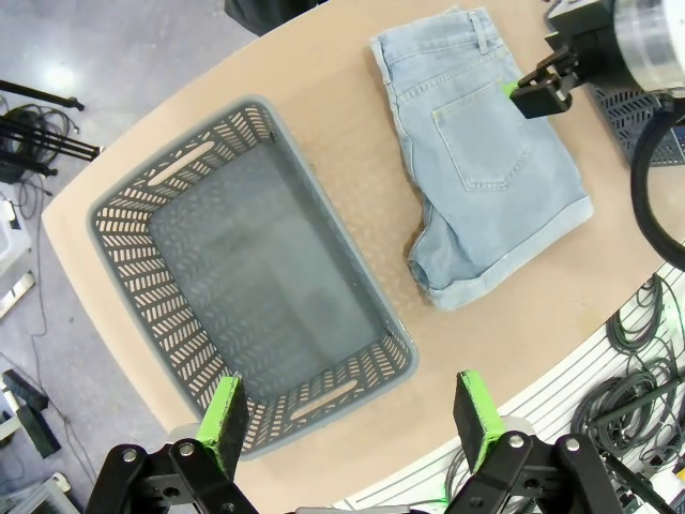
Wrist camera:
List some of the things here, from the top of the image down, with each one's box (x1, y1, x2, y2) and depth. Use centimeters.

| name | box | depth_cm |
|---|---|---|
| blue denim shorts | [371, 9, 593, 309] | 44.9 |
| black tripod | [0, 80, 101, 183] | 88.0 |
| gray plastic basket | [590, 87, 685, 166] | 40.6 |
| gray plastic basket | [91, 97, 417, 456] | 45.7 |
| coiled black cable | [0, 104, 78, 166] | 127.1 |
| coiled black cable | [606, 273, 664, 356] | 62.3 |
| coiled black cable | [572, 358, 678, 457] | 62.4 |
| coiled black cable | [444, 448, 467, 501] | 62.8 |

